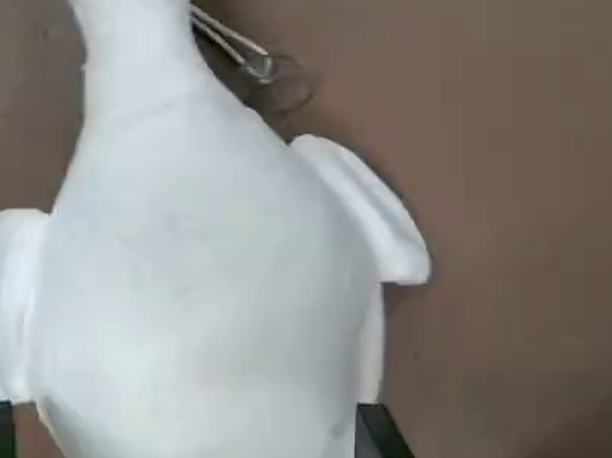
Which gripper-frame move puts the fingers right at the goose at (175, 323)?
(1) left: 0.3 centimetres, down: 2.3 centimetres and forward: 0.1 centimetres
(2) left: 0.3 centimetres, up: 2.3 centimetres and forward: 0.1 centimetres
2
